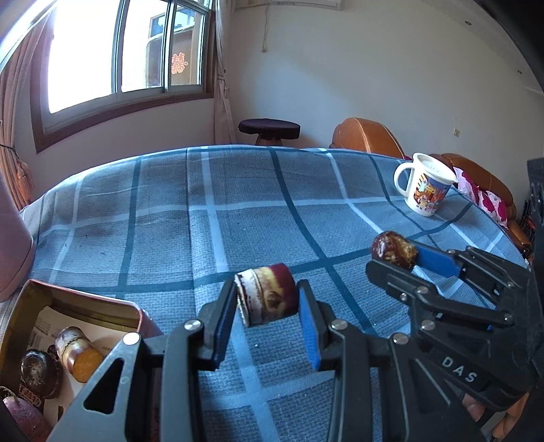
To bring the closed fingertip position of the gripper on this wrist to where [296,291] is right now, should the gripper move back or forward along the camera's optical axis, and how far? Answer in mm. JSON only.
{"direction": "back", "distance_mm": 22}

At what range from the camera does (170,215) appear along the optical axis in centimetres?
22.8

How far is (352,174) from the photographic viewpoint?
0.33 meters

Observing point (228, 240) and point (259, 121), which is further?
point (259, 121)

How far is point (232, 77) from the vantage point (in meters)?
1.89

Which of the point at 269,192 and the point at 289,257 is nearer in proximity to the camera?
the point at 289,257

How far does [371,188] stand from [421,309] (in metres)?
0.30

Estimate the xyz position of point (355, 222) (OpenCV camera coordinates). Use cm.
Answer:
(12.4, -1.4, 27.0)

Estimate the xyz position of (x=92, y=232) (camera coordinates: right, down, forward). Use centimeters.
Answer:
(-22.1, -0.1, 19.7)

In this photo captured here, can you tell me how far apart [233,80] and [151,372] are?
2.62 meters

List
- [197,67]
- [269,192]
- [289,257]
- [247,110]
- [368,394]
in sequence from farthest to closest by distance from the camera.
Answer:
1. [247,110]
2. [197,67]
3. [269,192]
4. [289,257]
5. [368,394]

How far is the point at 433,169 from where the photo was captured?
10.98 inches

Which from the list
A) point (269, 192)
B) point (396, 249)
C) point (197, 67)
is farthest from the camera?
point (197, 67)

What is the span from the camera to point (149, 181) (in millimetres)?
246

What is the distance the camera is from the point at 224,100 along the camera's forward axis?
186.2 cm

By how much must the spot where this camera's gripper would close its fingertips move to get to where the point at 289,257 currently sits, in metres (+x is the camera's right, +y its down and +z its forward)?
(0.024, -0.010, 0.081)

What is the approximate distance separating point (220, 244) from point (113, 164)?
22.8 centimetres

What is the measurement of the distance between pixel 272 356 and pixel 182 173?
24.6cm

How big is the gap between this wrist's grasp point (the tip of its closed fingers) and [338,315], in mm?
77

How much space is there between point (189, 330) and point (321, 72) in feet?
8.10

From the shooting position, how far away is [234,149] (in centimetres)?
29.1

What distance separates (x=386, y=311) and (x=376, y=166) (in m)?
0.30

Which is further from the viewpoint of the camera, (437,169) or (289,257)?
(437,169)

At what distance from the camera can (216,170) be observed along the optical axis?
0.898 feet

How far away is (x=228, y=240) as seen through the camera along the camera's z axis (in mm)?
214

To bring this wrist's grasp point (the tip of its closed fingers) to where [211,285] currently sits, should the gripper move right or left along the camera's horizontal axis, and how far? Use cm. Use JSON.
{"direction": "left", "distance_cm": 4.6}

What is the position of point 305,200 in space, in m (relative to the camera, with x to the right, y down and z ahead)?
(0.056, -0.045, 0.286)
